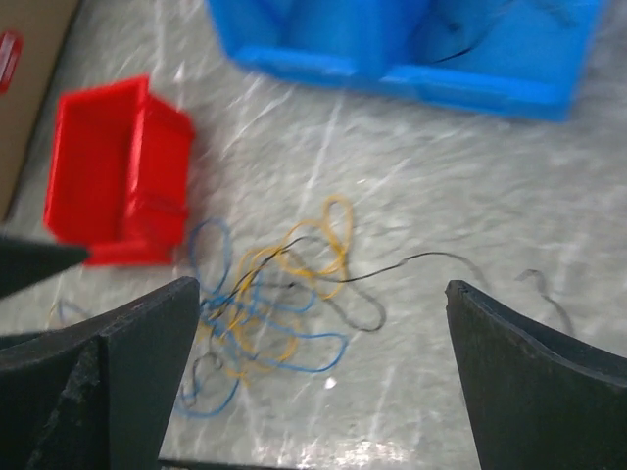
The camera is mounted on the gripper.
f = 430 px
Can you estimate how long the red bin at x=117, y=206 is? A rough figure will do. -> 18 centimeters.
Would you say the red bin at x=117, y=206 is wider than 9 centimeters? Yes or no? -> Yes.
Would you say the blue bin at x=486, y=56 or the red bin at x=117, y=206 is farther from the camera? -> The red bin.
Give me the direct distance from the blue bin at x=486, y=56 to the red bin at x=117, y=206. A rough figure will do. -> 42 centimeters.
